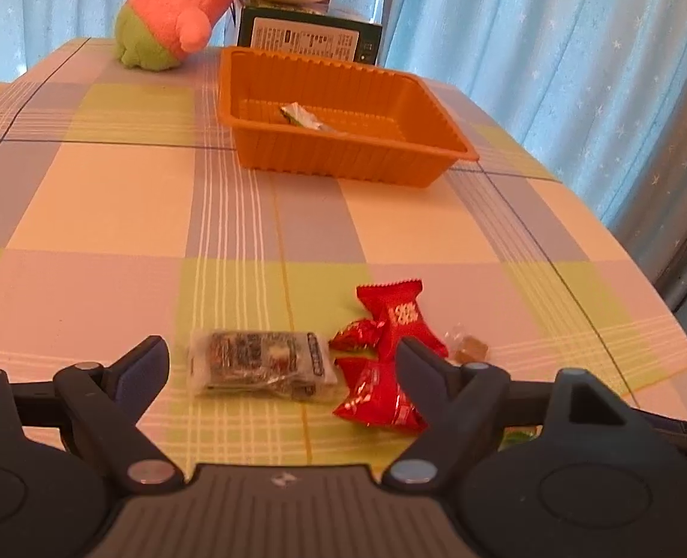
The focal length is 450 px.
Question: What's the length of the vector from pixel [654, 356] to pixel [544, 335] in cm? Digits only.
Answer: 15.4

Question: What's the length of the vector from pixel [121, 57] to pixel [439, 194] in cm? Digits only.
Answer: 51.8

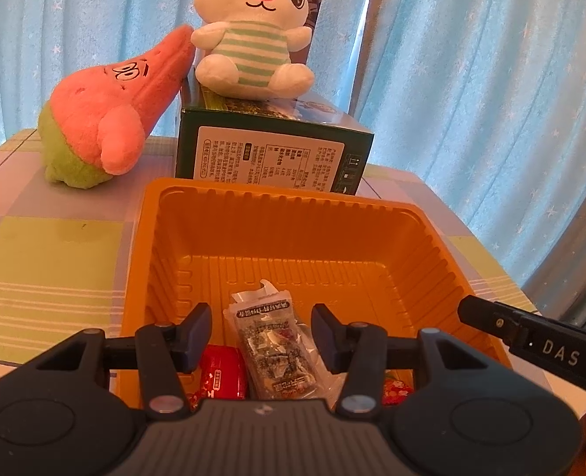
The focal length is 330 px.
Question: What's the length of the vector from pixel [360, 245] to pixel [352, 291] in cm? Digits only.
Answer: 5.0

Question: What's the length of the vector from pixel [131, 347] to pixel [396, 117] in cm? Digits only.
Answer: 70.7

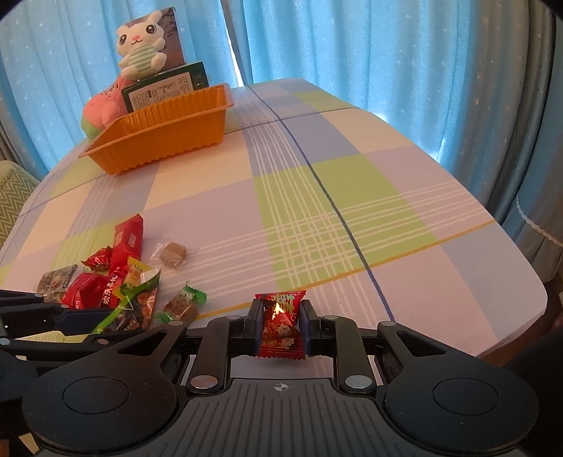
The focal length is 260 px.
Question: What's the length of the vector from pixel [301, 446] to pixel [348, 163] in cm? Digits only.
Answer: 32.1

Question: What's the length of the vector from pixel [184, 442] to pixel [321, 323] in cm? Digits only.
Answer: 7.3

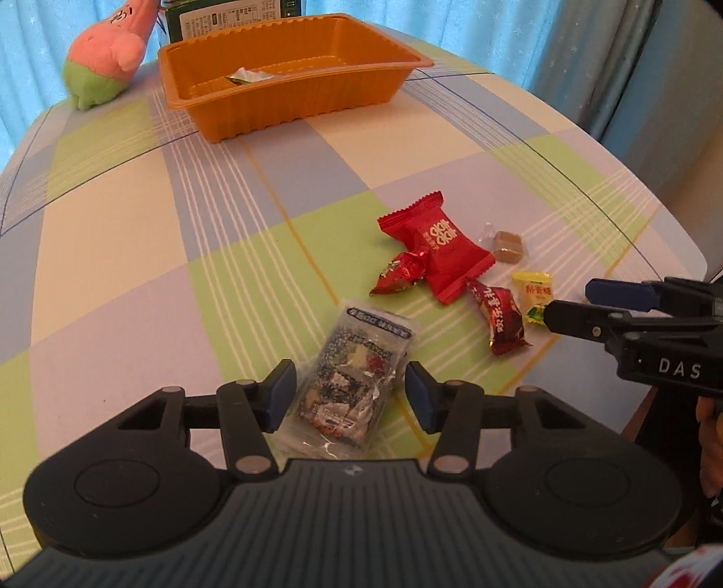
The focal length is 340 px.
Question: What's the length of the vector from pixel [77, 374] to pixel [370, 329] in cm? Digits only.
Answer: 18.9

Question: What's the length of the vector from pixel [203, 294] to pixel [555, 89] in cm? Digits only.
Answer: 138.4

